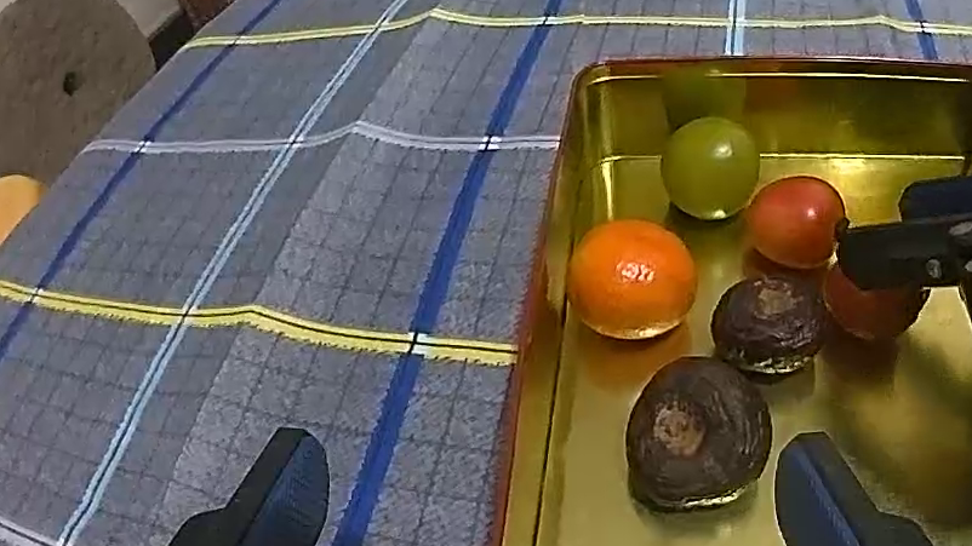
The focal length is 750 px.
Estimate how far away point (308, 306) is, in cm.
26.6
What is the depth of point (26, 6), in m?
1.18
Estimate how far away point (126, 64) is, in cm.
141.3
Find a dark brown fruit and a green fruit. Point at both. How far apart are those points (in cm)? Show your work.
Dark brown fruit: pixel (697, 430), depth ≈ 18.7 cm
Green fruit: pixel (710, 162), depth ≈ 25.4 cm
Offset across the image ≈ 7.9 cm
Depth offset = 25.4 - 18.7 = 6.7 cm
Distance = √(offset across the image² + depth offset²) = √(7.9² + 6.7²) = 10.4 cm
